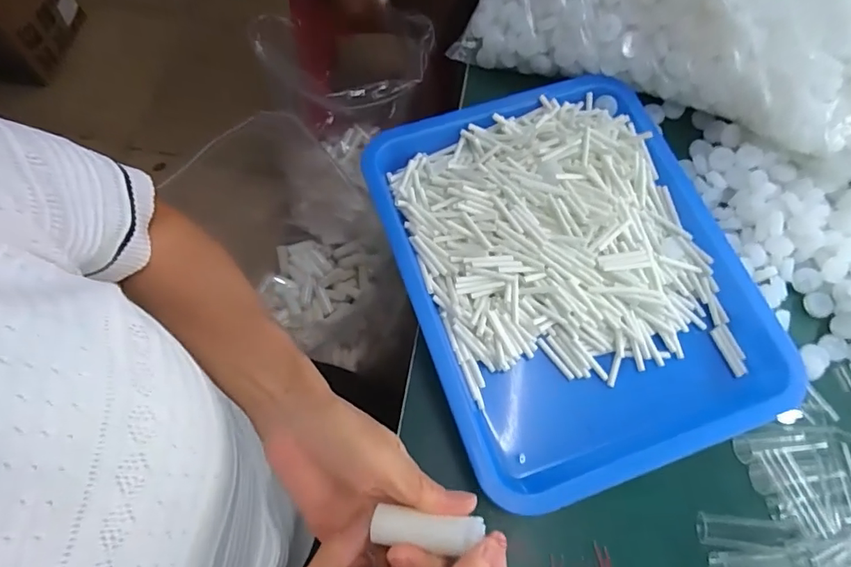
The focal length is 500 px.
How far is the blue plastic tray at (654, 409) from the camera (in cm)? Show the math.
Endpoints: (513, 93), (657, 468)
Physical size: about 32.7 cm
Apparent size = sqrt((657 - 513)^2 + (468 - 93)^2) = 402 px
Depth = focal length * physical size / apparent size = 500 * 32.7 / 402 = 40.7 cm
